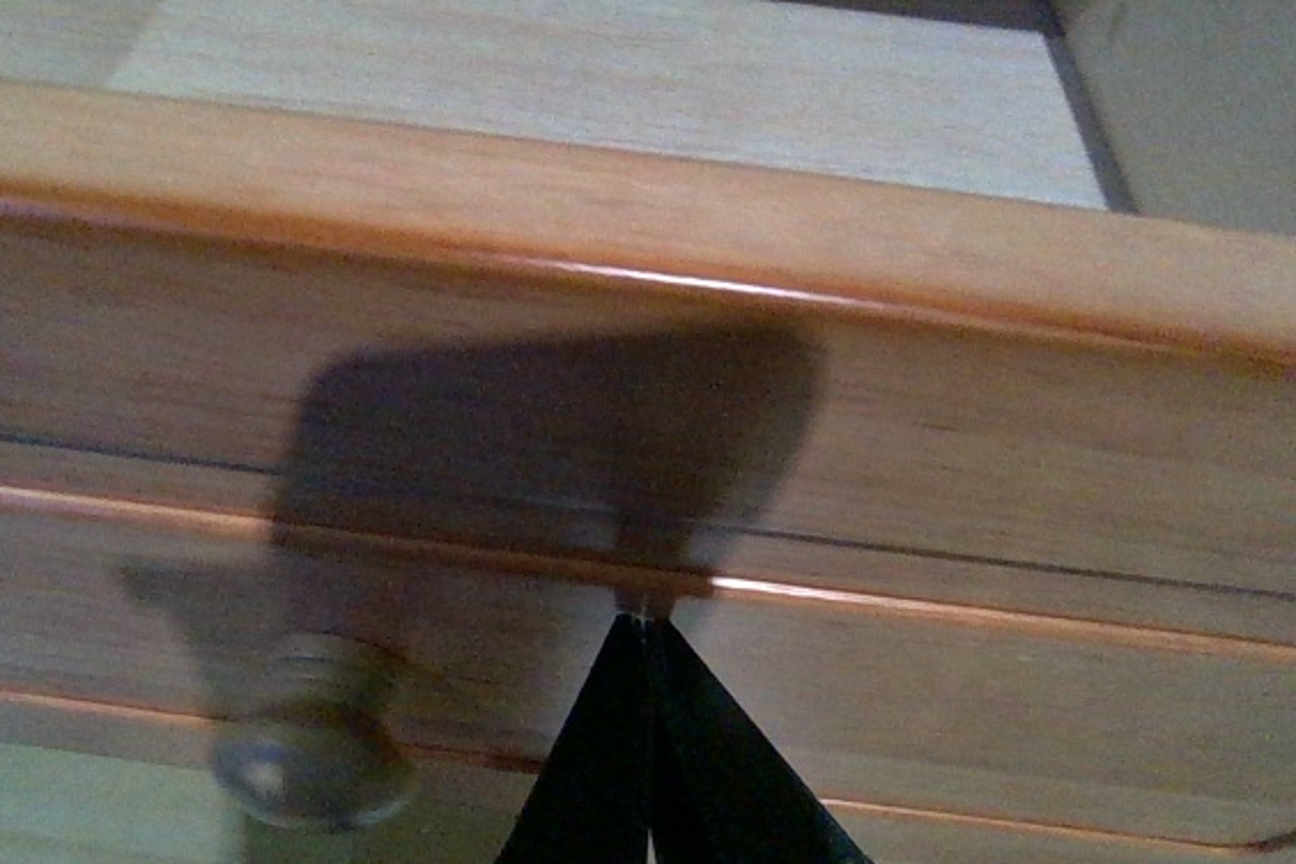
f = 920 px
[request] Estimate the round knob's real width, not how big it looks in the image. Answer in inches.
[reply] roughly 0.8 inches
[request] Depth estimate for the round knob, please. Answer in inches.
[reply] roughly 4.0 inches
